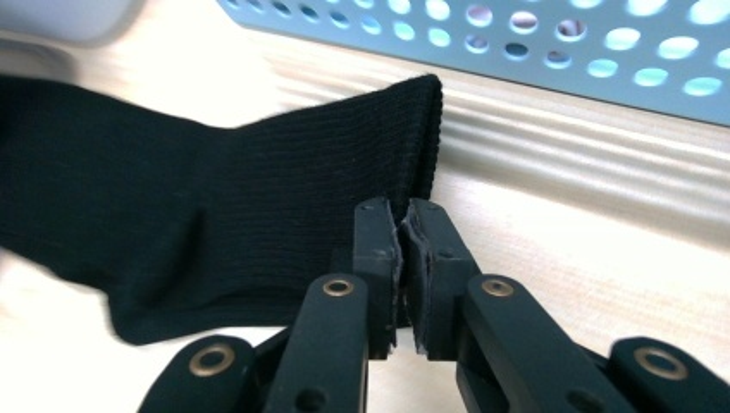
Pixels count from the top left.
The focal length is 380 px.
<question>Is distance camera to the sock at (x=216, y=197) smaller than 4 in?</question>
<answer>no</answer>
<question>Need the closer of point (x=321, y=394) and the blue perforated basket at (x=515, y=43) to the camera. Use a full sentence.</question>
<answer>Looking at point (x=321, y=394) and the blue perforated basket at (x=515, y=43), the camera sits closer to point (x=321, y=394).</answer>
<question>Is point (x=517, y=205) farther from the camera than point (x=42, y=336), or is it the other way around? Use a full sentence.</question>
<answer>Of point (x=517, y=205) and point (x=42, y=336), the more remote from the camera is point (x=42, y=336).</answer>
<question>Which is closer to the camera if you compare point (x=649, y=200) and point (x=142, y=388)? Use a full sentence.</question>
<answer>Of point (x=649, y=200) and point (x=142, y=388), nearest the camera position is point (x=649, y=200).</answer>
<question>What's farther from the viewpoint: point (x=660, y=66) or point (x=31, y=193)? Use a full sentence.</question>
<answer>Of the pair point (x=660, y=66) and point (x=31, y=193), the one farther out is point (x=31, y=193).</answer>
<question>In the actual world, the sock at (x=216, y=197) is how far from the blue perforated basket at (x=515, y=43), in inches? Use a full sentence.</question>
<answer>Taking depth into account, the sock at (x=216, y=197) and the blue perforated basket at (x=515, y=43) are 5.5 in apart.</answer>
